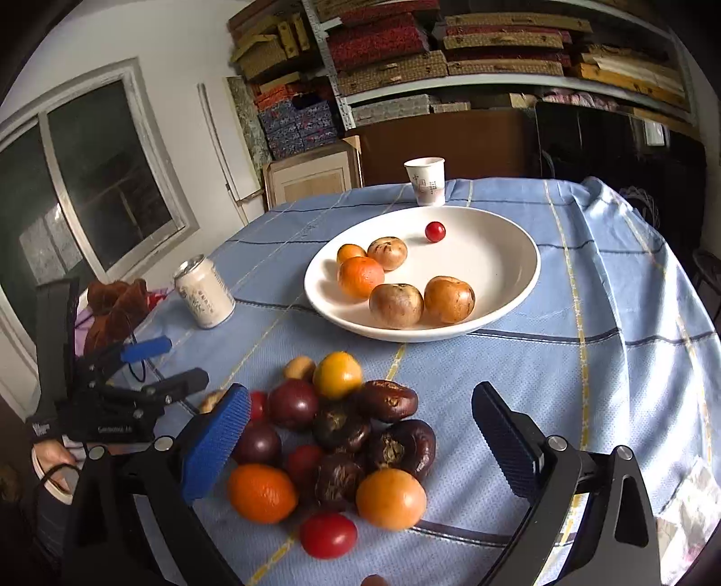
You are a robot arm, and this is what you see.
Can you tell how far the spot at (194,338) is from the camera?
around 337 mm
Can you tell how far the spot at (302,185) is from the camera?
around 1420 mm
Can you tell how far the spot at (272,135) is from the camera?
around 1443 mm
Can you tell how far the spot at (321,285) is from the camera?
around 302 mm
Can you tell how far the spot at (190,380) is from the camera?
around 167 mm
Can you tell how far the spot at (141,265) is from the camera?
around 1027 mm
